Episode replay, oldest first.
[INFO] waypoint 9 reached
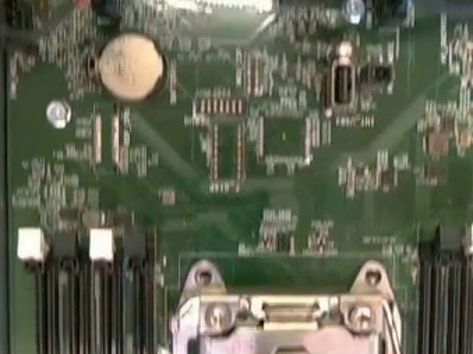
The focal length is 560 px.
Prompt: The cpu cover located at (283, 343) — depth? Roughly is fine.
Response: 17 cm

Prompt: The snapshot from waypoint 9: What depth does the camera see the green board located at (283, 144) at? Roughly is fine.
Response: 18 cm

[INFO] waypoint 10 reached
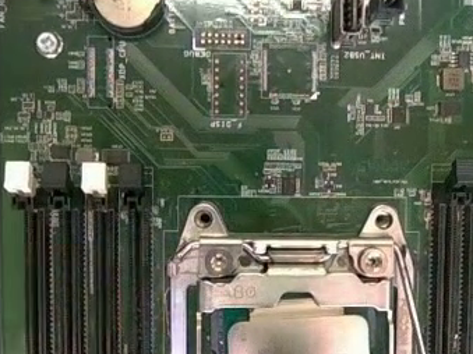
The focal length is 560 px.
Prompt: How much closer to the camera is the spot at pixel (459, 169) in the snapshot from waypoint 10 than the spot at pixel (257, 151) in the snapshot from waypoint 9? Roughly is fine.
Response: 3 cm

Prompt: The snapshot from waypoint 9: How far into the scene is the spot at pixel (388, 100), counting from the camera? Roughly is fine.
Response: 18 cm

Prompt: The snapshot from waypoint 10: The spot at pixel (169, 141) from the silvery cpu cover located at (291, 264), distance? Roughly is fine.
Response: 5 cm

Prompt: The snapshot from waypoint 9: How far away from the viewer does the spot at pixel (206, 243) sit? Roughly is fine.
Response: 18 cm

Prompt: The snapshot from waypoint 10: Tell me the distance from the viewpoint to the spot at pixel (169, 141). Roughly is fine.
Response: 17 cm

